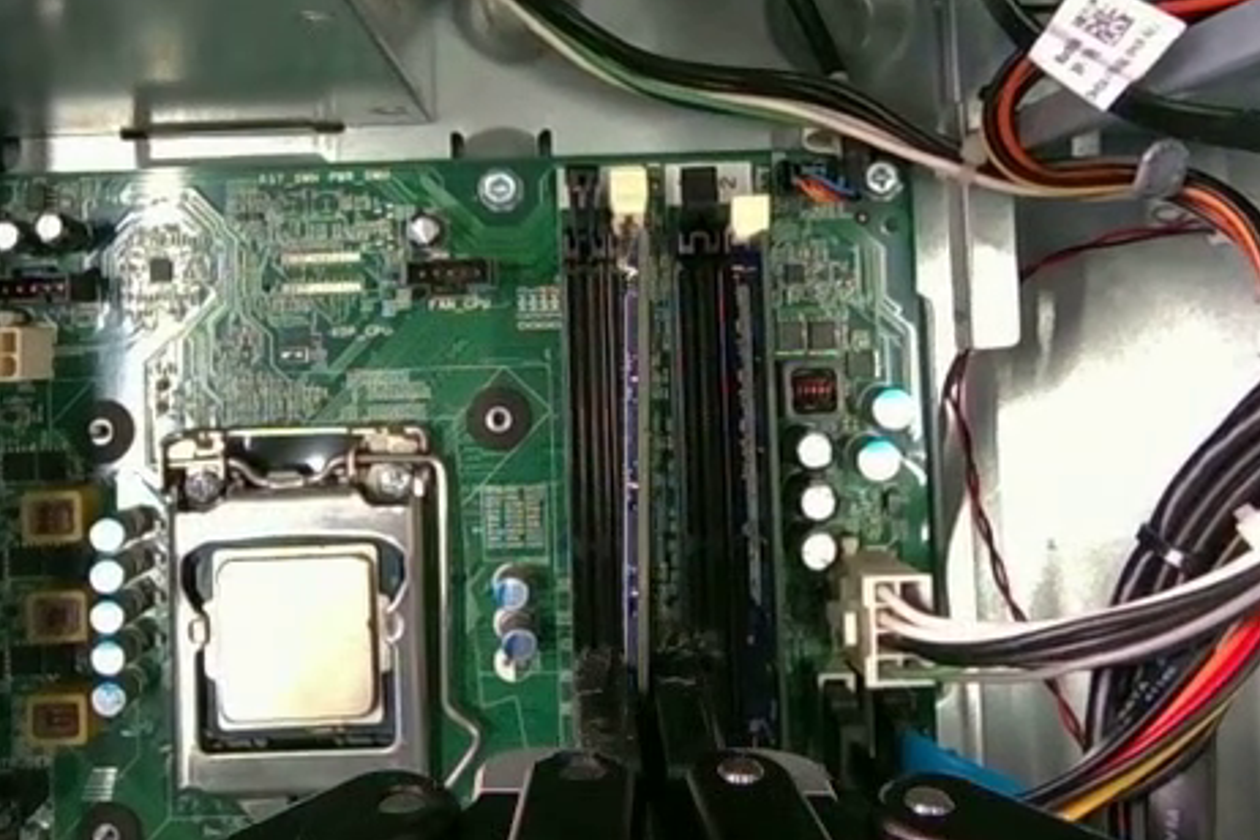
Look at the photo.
narrower than 7 cm, the silver square processor? Return a boolean.
Answer:
true
